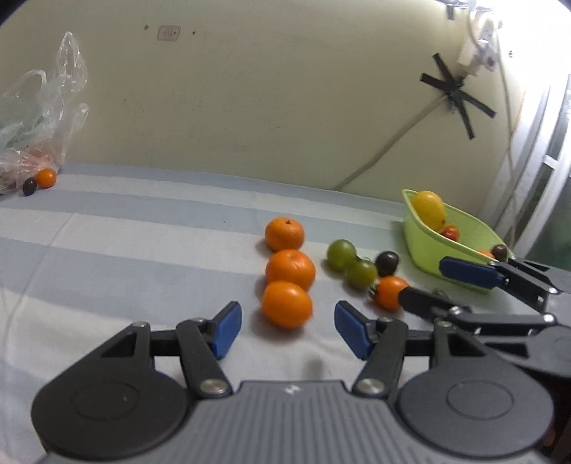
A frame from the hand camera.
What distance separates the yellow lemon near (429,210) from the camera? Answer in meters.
Looking through the camera, the yellow lemon near (429,210) is about 0.333 metres away.
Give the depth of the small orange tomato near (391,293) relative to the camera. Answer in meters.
The camera's distance to the small orange tomato near (391,293) comes out to 0.207 metres.
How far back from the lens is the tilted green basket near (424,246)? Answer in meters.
The camera's distance to the tilted green basket near (424,246) comes out to 0.269 metres.
